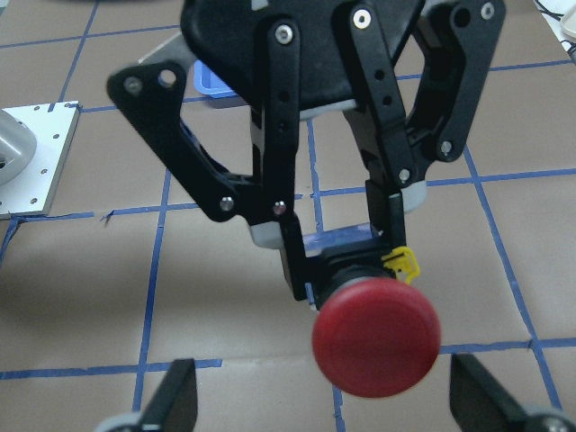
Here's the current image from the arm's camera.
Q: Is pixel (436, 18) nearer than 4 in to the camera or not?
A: No
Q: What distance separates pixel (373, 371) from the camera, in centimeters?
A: Maybe 13.7 cm.
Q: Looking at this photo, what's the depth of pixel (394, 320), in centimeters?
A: Pixel (394, 320) sits about 13.1 cm away.
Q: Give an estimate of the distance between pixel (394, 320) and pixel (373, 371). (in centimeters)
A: Somewhere around 2.0 cm.
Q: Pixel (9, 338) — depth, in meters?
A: Approximately 0.561 m.
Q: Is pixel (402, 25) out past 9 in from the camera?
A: No
